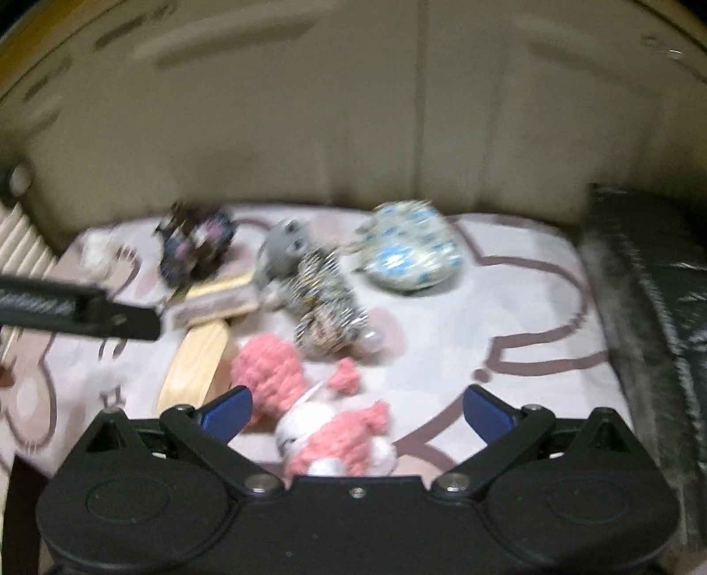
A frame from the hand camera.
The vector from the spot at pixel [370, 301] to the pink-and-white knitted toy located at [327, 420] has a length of 127 millimeters.
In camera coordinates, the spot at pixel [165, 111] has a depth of 253 millimeters.
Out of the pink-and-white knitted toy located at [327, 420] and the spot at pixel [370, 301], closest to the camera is the pink-and-white knitted toy located at [327, 420].
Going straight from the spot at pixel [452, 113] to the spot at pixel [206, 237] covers 251 millimeters.
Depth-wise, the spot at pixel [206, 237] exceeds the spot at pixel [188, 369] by 65 millimeters.
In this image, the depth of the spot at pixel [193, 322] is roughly 232 millimeters.
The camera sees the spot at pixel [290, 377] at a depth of 186 millimeters.
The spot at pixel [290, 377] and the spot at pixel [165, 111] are 299 millimeters apart.
